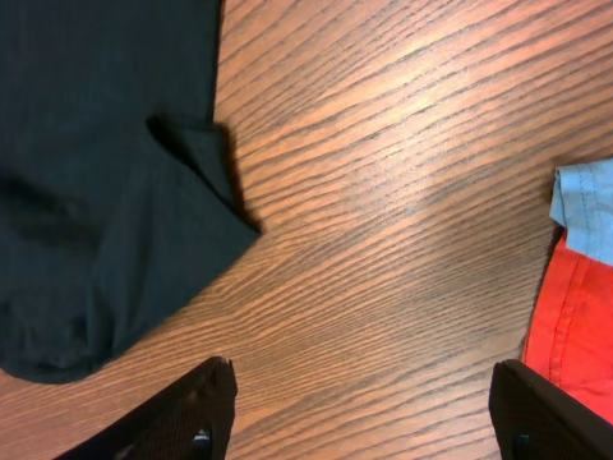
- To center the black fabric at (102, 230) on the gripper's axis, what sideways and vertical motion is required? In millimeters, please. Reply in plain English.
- In the gripper's frame, pointing the fingers straight at the black fabric at (102, 230) calls for a shift of 183 millimeters to the left and 51 millimeters down.
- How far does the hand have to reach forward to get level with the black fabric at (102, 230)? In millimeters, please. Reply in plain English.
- Along the gripper's pointing direction, the black fabric at (102, 230) lies ahead of the fingertips by 190 millimeters.
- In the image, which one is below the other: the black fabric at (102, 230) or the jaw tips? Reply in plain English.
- In the image, the jaw tips are below the black fabric at (102, 230).
